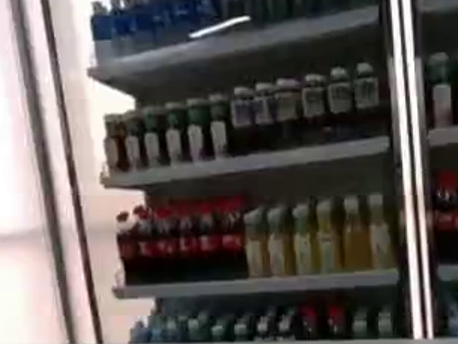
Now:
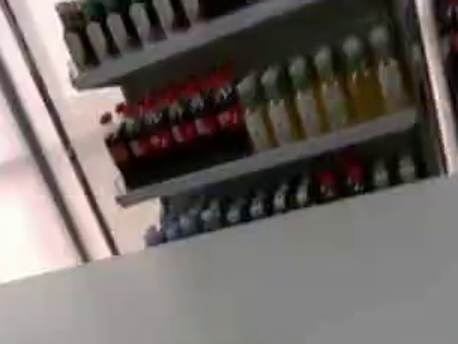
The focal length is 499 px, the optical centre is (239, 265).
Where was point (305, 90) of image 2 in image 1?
[304, 232]
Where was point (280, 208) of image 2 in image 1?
[262, 332]
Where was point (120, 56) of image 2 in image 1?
[149, 168]
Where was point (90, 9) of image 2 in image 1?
[133, 125]
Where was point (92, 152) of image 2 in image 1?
[102, 244]
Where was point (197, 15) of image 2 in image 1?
[223, 150]
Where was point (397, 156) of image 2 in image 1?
[378, 309]
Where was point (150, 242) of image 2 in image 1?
[135, 339]
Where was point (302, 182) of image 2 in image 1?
[287, 313]
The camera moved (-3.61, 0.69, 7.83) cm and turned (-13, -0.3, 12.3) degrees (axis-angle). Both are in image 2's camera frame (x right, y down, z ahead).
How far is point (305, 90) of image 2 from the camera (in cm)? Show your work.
Same point in image 1: (304, 232)
Lens distortion: small
With the camera's turn undone = (304, 232) rotated by (13, 0.3, -12.3) degrees = (288, 101)
Shift in x = 288 - 305 = -17 px
Pixels from centre = 288 - 239 = 49 px
Depth = (focal length · move right - pixels from centre · move ahead) / shift = (499 · (-3.61) - 49 · 7.83) / (-17) = (-1801.39 - 383.67) / (-17) = -2185.06 / (-17) = 128.5 cm
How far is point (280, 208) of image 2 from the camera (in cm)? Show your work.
Same point in image 1: (262, 332)
Lens distortion: small
With the camera's turn undone = (262, 332) rotated by (13, 0.3, -12.3) degrees = (266, 212)
Shift in x = 266 - 280 = -14 px
Pixels from centre = 266 - 239 = 27 px
Depth = (focal length · move right - pixels from centre · move ahead) / shift = (499 · (-3.61) - 27 · 7.83) / (-14) = (-1801.39 - 211.41) / (-14) = -2012.8 / (-14) = 143.8 cm
